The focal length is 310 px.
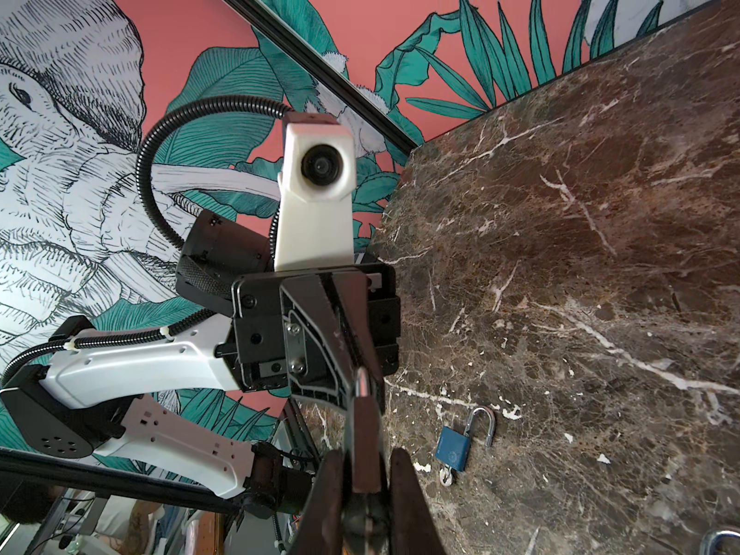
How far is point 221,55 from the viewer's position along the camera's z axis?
2.312 ft

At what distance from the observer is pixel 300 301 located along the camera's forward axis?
0.151 metres

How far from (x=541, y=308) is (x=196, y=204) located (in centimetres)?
70.7

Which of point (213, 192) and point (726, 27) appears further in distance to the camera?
point (213, 192)

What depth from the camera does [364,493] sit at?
2.95 inches

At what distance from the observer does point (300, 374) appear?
0.170 m

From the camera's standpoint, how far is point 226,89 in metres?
0.713

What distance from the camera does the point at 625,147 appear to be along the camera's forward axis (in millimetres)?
355

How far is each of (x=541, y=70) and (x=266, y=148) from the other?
583 millimetres

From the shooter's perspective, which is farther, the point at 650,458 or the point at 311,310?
the point at 650,458

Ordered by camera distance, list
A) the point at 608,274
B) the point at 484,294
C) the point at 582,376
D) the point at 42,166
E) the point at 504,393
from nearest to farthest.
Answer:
the point at 582,376
the point at 608,274
the point at 504,393
the point at 484,294
the point at 42,166

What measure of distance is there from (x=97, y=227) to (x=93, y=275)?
9.4cm

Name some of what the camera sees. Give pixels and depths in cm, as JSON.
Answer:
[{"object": "open blue padlock", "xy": [453, 447], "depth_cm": 34.8}]

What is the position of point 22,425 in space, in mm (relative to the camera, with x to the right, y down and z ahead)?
(-339, 134, 289)

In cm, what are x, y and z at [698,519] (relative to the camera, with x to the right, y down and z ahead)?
(20.9, 14.4, 19.8)

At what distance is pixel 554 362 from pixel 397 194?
59.3 cm

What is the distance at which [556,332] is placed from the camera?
0.324m

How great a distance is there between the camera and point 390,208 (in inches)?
32.26
